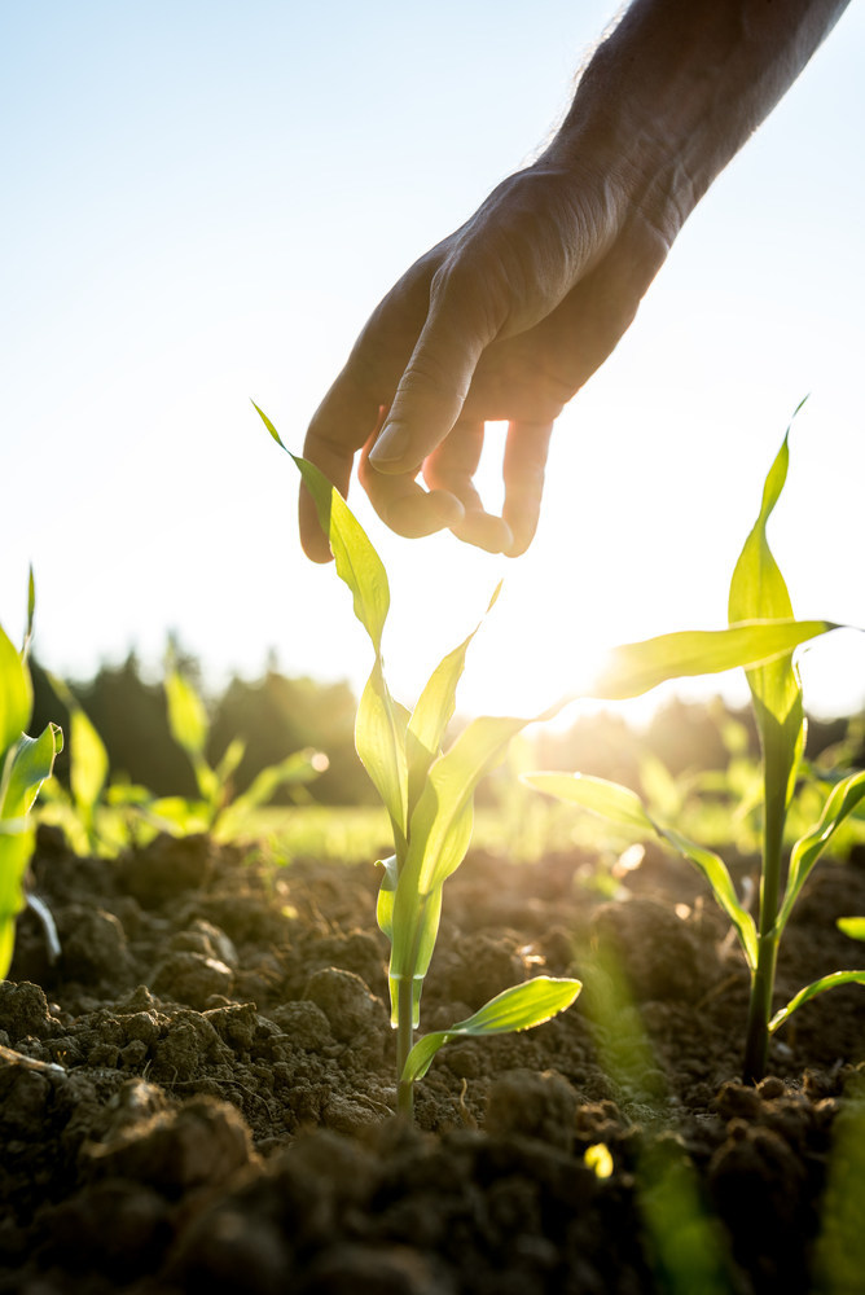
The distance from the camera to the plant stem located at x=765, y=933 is 33.5 cm.
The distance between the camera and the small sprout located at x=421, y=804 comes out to 28.7 cm.
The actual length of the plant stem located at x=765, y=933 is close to 11.6 cm.
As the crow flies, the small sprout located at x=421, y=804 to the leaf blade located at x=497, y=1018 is 7.0 cm.
